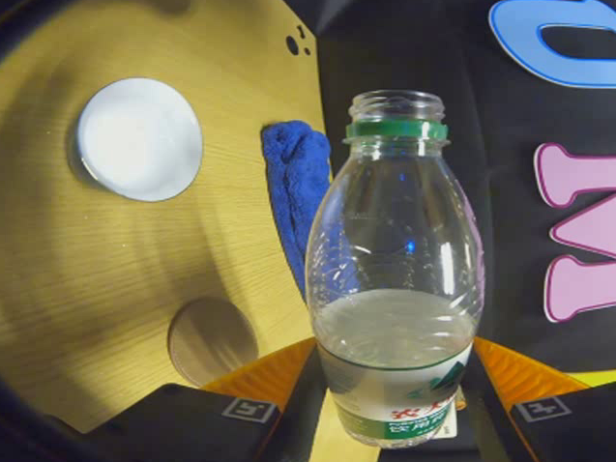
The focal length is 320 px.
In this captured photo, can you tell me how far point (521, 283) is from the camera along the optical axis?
397 mm

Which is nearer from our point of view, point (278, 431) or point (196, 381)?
point (278, 431)

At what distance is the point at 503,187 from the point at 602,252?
0.21 meters

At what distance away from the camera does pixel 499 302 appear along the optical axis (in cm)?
42.6

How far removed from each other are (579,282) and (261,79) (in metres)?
0.57

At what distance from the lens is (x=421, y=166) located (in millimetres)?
84

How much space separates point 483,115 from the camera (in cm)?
35.8

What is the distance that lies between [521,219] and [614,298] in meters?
0.25

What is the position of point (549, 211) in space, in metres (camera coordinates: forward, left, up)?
(0.341, -0.344, 0.033)

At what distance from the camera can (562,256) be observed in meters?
0.35

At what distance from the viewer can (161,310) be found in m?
0.19

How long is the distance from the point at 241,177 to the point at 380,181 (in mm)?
222

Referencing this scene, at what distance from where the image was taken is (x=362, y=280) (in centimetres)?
8.7

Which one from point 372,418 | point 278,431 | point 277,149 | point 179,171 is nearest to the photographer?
point 278,431

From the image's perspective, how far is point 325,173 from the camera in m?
0.40

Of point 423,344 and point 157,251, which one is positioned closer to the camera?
point 423,344

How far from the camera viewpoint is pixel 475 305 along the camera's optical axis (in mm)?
89

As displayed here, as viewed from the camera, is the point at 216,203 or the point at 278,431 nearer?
the point at 278,431

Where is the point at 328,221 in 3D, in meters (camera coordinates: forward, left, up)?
(0.093, -0.006, 0.003)

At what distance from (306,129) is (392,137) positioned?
0.26 meters

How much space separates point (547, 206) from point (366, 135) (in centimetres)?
41.1

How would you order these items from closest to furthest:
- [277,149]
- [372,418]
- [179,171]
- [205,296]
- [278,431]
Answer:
[278,431], [372,418], [179,171], [205,296], [277,149]

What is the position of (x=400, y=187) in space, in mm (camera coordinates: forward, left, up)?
(84, -26, 14)
